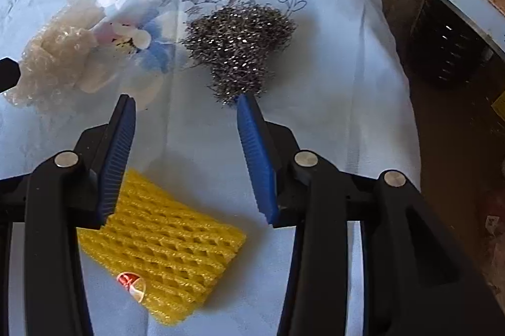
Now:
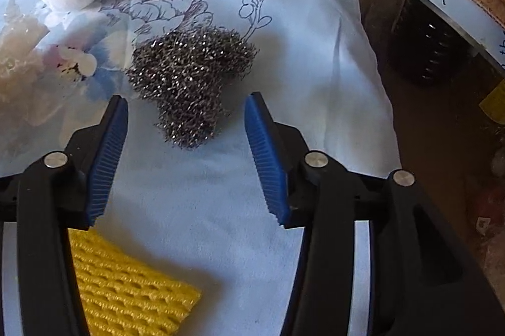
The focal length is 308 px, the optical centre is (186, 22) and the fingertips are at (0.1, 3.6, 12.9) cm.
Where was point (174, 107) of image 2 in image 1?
[231, 65]
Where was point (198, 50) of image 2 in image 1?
[250, 20]
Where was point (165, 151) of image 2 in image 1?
[215, 110]
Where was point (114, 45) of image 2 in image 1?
[166, 23]
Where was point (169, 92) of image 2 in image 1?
[226, 53]
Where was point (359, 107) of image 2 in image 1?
[381, 79]
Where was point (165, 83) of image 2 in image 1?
[221, 47]
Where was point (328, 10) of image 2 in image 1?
out of view
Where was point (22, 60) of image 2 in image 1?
[75, 31]
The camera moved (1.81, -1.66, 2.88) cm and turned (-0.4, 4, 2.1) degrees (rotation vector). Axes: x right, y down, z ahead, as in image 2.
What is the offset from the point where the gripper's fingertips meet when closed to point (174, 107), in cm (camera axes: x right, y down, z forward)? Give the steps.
Match in image 1: (231, 65)
Lens distortion: small
Corrected for the turn = (231, 65) rotated by (0.4, -4, -2.1) degrees = (211, 61)
Disparity in y = 61 - 107 = -46 px
Pixels from centre = 61 - 22 = 39 px
Depth = (focal length × move down - pixels from centre × move ahead) / disparity = (308 × (-1.66) - 39 × 2.88) / (-46) = (-511.28 - 112.32) / (-46) = -623.6 / (-46) = 13.6 cm
Right of the camera = (x - centre x) × depth / focal length = (174 - 186) × 13.6 / 308 = -0.5 cm
Down from the camera = (y - centre y) × depth / focal length = (107 - 22) × 13.6 / 308 = 3.8 cm
Offset = (right, down, depth) - fingertips = (-0.5, 3.8, 13.6) - (0.1, 3.6, 12.9) = (-0.6, 0.2, 0.7) cm
Is that point where the fingertips would close? maybe
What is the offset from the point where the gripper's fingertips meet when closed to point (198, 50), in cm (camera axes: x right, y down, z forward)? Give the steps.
Match in image 1: (250, 20)
Lens distortion: small
Corrected for the turn = (250, 20) rotated by (0.4, -4, -2.1) degrees = (228, 16)
Disparity in y = 16 - 50 = -34 px
Pixels from centre = 16 - 22 = -6 px
Depth = (focal length × move down - pixels from centre × move ahead) / disparity = (308 × (-1.66) - (-6) × 2.88) / (-34) = (-511.28 - (-17.28)) / (-34) = -494 / (-34) = 14.5 cm
Right of the camera = (x - centre x) × depth / focal length = (198 - 186) × 14.5 / 308 = 0.6 cm
Down from the camera = (y - centre y) × depth / focal length = (50 - 22) × 14.5 / 308 = 1.3 cm
Offset = (right, down, depth) - fingertips = (0.6, 1.3, 14.5) - (0.1, 3.6, 12.9) = (0.5, -2.3, 1.6) cm
Is that point where the fingertips would close? no
